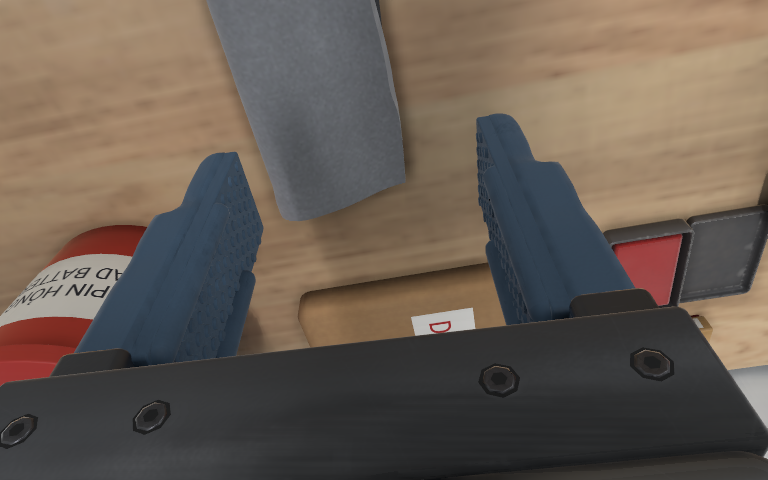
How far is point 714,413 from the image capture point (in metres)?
0.054

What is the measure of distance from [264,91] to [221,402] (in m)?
0.198

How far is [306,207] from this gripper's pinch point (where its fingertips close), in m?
0.128

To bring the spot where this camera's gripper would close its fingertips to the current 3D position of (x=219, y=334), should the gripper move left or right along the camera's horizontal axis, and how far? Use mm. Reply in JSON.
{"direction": "left", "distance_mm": 31}

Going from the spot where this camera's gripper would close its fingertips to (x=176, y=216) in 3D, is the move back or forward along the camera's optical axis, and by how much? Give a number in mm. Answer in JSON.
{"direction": "back", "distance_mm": 32}

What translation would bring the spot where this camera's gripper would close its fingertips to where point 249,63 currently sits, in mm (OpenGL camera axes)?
(-54, 60, -78)

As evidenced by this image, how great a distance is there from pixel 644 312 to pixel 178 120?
0.255 m

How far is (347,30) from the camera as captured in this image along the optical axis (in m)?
0.232

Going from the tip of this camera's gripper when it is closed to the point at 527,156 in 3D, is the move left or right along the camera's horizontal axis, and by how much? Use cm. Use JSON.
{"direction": "right", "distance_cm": 4.0}

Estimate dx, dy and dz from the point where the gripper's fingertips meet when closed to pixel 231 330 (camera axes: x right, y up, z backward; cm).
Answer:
(-3.0, -4.0, 3.1)

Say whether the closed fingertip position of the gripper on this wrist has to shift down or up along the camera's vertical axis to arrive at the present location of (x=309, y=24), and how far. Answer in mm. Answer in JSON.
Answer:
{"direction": "up", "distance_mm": 77}

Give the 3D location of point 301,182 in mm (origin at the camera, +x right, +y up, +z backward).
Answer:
(-43, 30, -268)

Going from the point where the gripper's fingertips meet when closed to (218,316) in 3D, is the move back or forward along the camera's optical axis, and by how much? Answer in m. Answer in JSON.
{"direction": "back", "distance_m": 0.034}

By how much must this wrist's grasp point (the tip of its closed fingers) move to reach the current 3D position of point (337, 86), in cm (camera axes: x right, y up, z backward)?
(-1.6, 5.5, -9.5)

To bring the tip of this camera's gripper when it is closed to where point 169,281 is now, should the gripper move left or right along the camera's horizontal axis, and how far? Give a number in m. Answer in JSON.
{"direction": "left", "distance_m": 0.036}

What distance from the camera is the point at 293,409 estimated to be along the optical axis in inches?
2.44

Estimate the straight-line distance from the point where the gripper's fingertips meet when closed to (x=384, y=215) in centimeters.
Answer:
15.4

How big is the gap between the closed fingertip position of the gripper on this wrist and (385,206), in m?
0.150

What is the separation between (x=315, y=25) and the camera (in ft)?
0.755
